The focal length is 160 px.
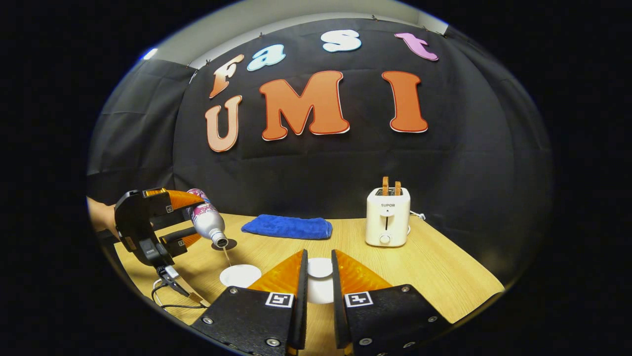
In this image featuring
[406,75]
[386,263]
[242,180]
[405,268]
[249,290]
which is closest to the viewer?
[249,290]

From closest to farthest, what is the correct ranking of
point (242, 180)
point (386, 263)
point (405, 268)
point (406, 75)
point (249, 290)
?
point (249, 290), point (405, 268), point (386, 263), point (406, 75), point (242, 180)

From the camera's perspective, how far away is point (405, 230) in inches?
13.24

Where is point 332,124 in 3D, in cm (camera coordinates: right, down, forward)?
(5.3, -23.9, 53.5)

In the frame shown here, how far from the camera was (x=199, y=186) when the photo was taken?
76.9cm

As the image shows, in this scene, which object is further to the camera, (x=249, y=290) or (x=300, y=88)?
(x=300, y=88)

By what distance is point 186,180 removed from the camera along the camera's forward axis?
0.784m

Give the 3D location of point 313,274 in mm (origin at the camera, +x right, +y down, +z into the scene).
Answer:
(-3, 83, 106)

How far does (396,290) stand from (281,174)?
617mm

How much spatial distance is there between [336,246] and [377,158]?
1.183 ft

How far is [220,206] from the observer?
0.760m

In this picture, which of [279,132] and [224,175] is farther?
[224,175]

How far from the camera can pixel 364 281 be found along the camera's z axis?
8.4cm

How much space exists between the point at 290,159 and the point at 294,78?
1.340 ft

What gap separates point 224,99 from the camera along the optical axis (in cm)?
63.2

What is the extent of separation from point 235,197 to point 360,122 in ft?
2.247

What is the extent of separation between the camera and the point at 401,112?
446 mm

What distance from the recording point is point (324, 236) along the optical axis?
0.472 m

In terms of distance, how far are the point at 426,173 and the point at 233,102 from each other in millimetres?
938

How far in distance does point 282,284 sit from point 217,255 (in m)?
0.416

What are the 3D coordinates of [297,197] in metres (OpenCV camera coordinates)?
(-0.080, 0.067, 0.639)

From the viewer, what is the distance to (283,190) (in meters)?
0.649

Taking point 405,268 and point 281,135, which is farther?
point 281,135
